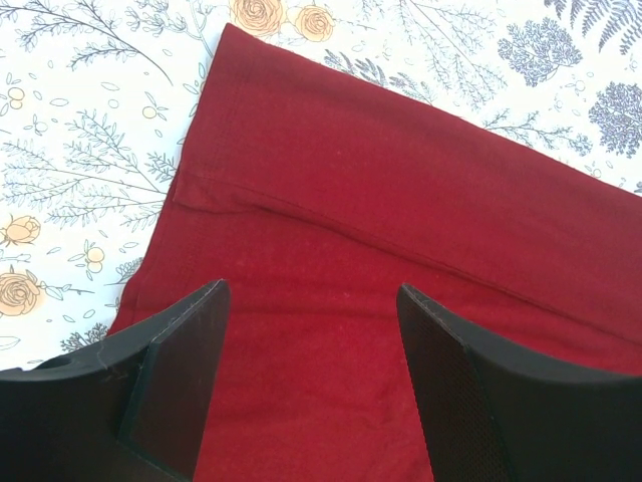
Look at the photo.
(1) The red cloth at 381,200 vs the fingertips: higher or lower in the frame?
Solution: higher
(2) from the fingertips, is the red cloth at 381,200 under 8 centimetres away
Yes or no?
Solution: no
